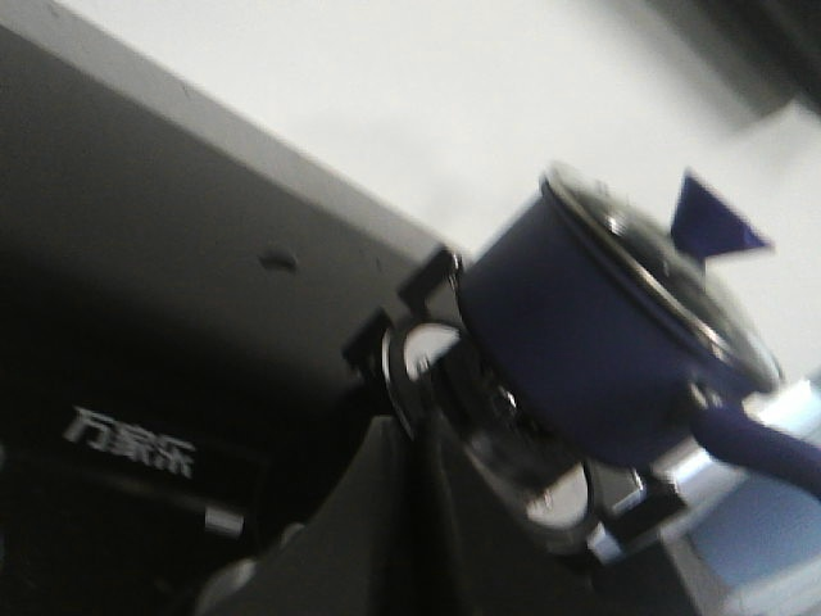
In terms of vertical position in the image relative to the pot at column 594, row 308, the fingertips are further down.
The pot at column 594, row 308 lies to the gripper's right.
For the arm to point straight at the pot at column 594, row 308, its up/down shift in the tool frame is 0.041 meters down.
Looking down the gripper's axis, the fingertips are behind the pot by 0.169 meters.
